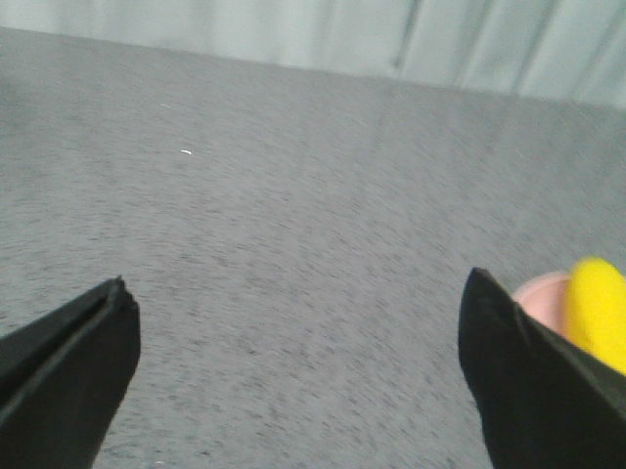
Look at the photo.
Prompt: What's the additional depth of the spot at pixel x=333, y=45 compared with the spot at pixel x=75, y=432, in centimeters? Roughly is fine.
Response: 60 centimeters

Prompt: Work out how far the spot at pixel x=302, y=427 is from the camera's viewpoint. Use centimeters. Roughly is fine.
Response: 26 centimeters

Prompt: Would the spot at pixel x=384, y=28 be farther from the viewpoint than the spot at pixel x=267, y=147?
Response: yes

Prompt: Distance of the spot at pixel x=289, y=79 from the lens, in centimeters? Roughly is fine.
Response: 65 centimeters

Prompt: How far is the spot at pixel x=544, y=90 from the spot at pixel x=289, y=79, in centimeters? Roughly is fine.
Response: 40 centimeters

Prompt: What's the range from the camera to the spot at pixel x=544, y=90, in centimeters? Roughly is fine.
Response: 74 centimeters

